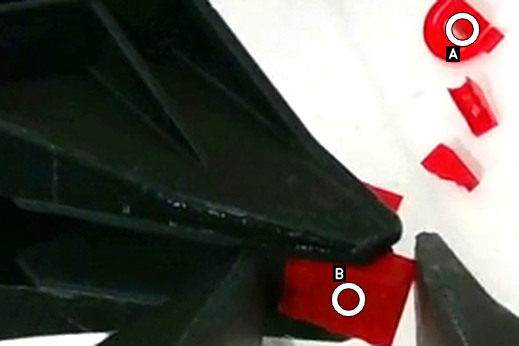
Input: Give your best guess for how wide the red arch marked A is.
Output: 0.046 meters
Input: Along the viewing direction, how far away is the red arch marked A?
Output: 0.487 meters
